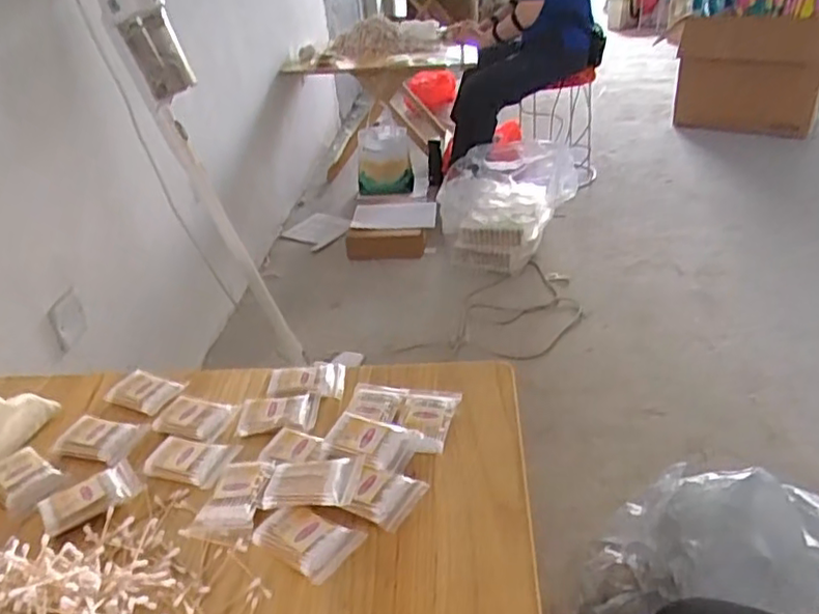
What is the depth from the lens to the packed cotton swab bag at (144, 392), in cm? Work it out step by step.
Opposite edges: (103, 399), (184, 385)
Actual span parallel to the image plane ≈ 10.3 cm
Span in pixels = √((184 − 103)² + (399 − 385)²) = 82 px
Focal length ≈ 670 px
Depth = focal length × actual span / span in pixels = 670 × 10.3 / 82 = 84.2 cm
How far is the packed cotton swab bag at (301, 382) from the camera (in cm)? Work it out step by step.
Opposite edges: (269, 378), (344, 381)
Actual span parallel to the image plane ≈ 9.4 cm
Span in pixels = √((344 − 269)² + (381 − 378)²) = 75 px
Depth = focal length × actual span / span in pixels = 670 × 9.4 / 75 = 84.0 cm
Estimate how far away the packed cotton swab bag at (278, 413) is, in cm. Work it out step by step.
Opposite edges: (238, 419), (318, 412)
Actual span parallel to the image plane ≈ 9.2 cm
Span in pixels = √((318 − 238)² + (419 − 412)²) = 80 px
Depth = focal length × actual span / span in pixels = 670 × 9.2 / 80 = 77.0 cm
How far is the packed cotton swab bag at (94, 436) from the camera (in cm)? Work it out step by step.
Opposite edges: (52, 452), (147, 427)
Actual span parallel to the image plane ≈ 11.3 cm
Span in pixels = √((147 − 52)² + (452 − 427)²) = 98 px
Depth = focal length × actual span / span in pixels = 670 × 11.3 / 98 = 77.3 cm
